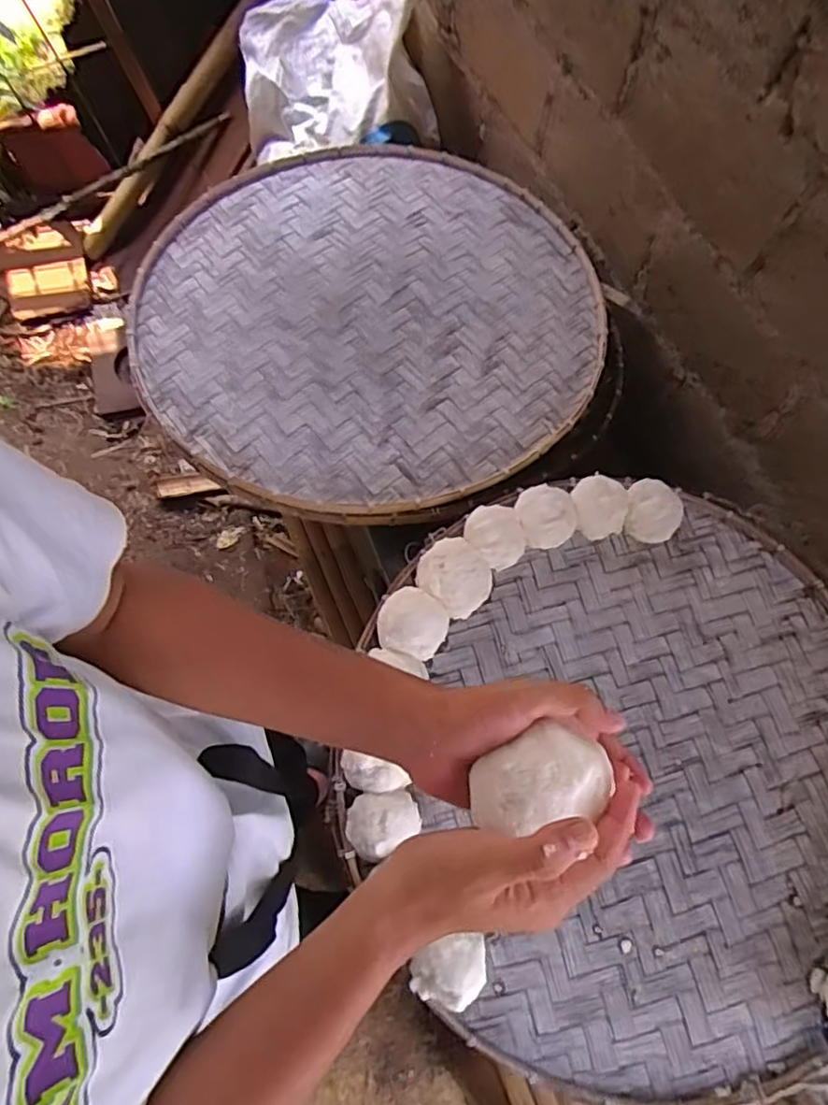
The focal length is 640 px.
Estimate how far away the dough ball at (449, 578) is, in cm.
82.8
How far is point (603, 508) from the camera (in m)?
0.859
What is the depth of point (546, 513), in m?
0.840
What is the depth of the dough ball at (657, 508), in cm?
89.3
